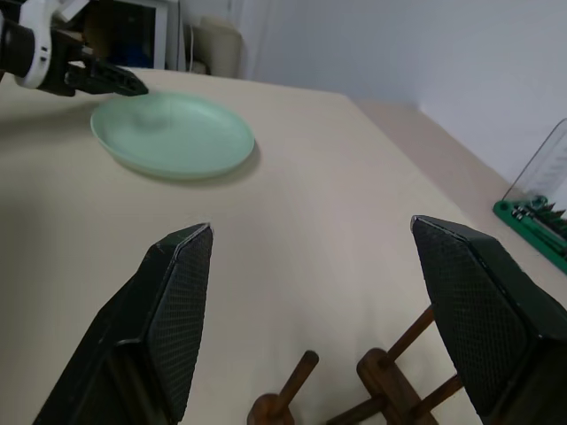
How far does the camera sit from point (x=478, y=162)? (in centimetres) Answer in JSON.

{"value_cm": 67.0}

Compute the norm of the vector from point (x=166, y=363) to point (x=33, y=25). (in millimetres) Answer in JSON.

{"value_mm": 412}

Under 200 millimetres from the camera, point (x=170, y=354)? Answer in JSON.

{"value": true}

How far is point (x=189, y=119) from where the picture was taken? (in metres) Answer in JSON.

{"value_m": 0.488}

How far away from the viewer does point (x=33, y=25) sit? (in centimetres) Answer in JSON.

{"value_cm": 34.0}

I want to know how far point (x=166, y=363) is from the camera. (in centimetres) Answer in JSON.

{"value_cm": 6.5}

